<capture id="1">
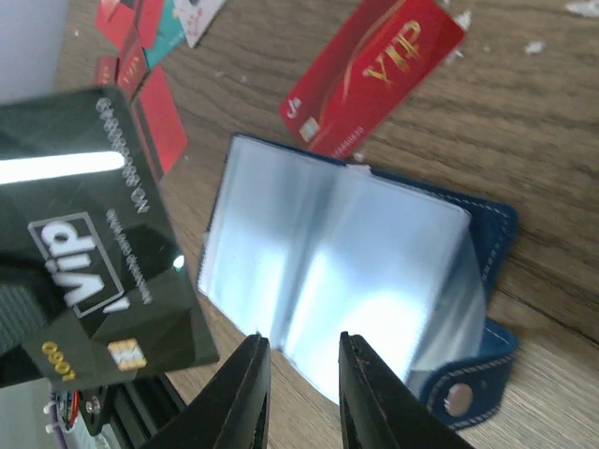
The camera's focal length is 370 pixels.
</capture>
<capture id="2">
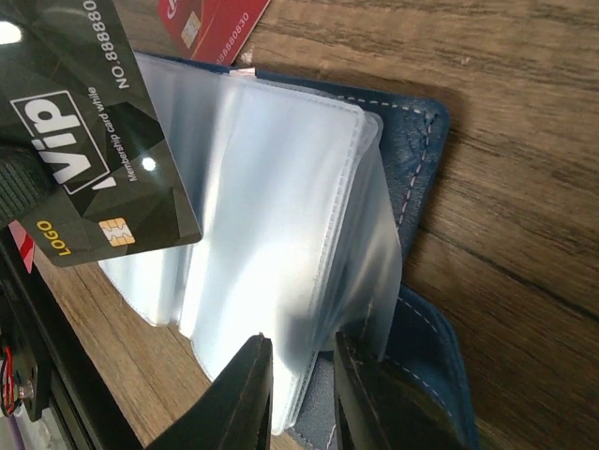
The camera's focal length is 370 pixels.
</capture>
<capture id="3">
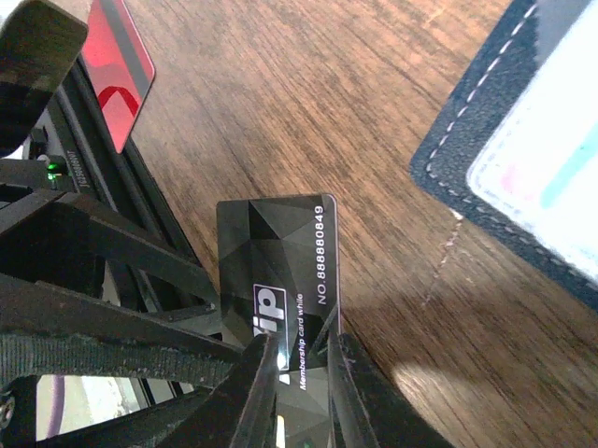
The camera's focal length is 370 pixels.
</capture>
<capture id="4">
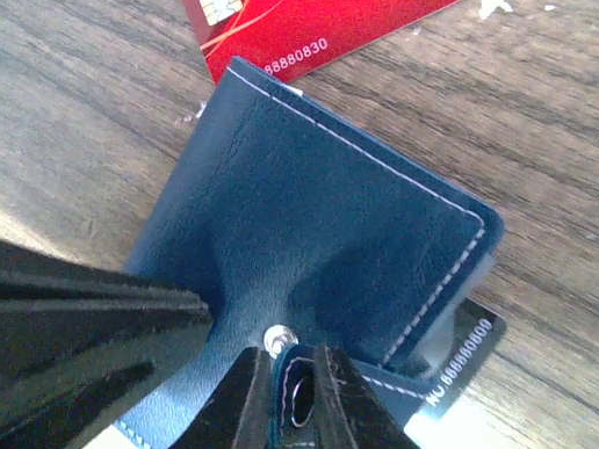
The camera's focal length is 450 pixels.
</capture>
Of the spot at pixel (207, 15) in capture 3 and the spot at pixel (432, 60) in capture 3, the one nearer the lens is the spot at pixel (432, 60) in capture 3.
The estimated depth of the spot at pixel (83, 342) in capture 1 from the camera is 4.2 inches.
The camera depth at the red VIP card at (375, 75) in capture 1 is 6.4 inches.
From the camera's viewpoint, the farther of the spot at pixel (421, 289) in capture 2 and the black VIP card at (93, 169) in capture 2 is the black VIP card at (93, 169) in capture 2.
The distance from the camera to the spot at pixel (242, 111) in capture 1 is 8.7 inches.
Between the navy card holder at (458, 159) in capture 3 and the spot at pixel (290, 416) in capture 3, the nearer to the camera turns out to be the navy card holder at (458, 159) in capture 3.
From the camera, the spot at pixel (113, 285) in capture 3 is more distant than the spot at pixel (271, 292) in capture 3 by 2.5 inches.
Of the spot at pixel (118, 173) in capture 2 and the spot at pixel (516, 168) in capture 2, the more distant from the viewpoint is the spot at pixel (118, 173) in capture 2.
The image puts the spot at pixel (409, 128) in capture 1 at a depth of 6.0 inches.
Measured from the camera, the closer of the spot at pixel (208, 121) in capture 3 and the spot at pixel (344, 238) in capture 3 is the spot at pixel (344, 238) in capture 3.
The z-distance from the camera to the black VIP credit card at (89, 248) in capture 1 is 3.7 inches.
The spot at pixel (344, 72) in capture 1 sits 6.8 inches from the camera.
